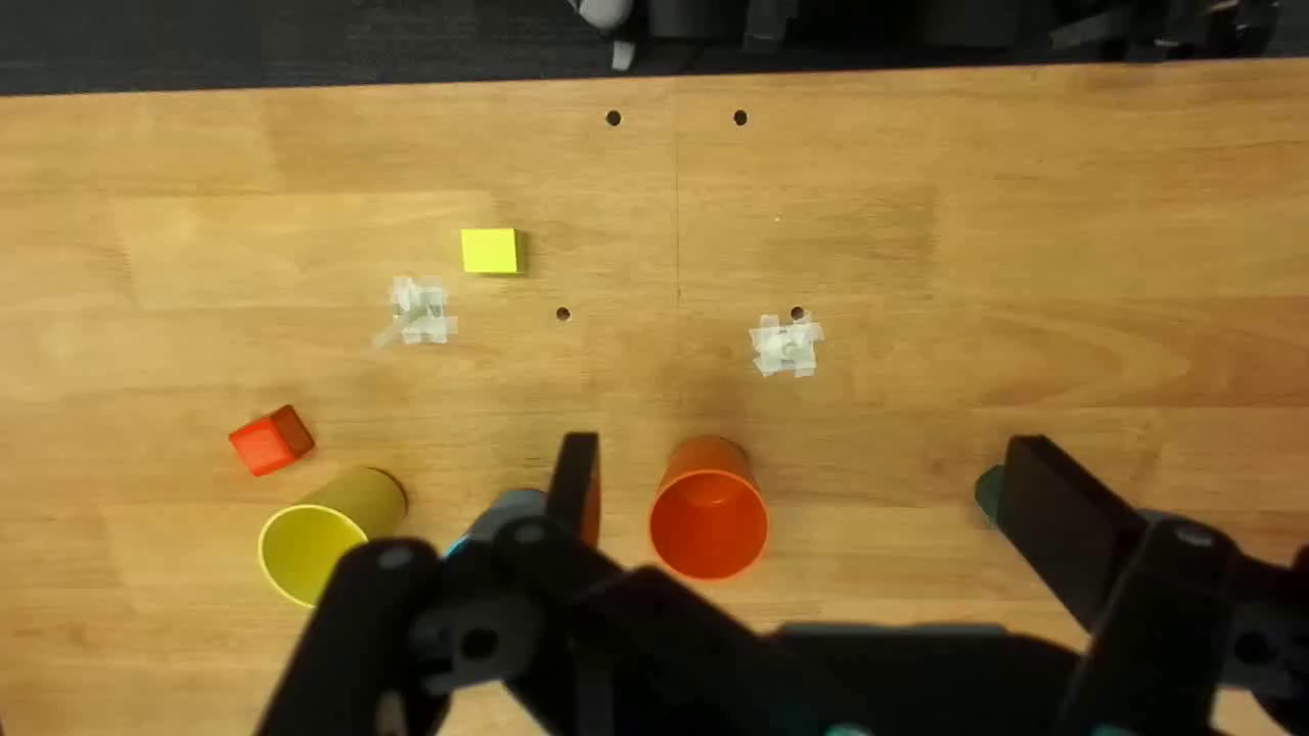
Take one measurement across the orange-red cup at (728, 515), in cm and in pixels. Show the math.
Actual span ≈ 8.3 cm
Edge pixels: (659, 491), (768, 529)
Span in pixels = sqrt((768 - 659)^2 + (529 - 491)^2) = 115 px
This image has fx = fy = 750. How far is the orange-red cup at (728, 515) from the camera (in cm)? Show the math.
Depth = focal length * actual span / span in pixels = 750 * 8.3 / 115 = 54.1 cm
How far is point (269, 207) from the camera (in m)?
0.509
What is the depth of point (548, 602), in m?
0.100
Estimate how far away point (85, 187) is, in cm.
51.3
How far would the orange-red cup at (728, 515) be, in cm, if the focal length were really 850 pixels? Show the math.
Depth = focal length * actual span / span in pixels = 850 * 8.3 / 115 = 61.3 cm
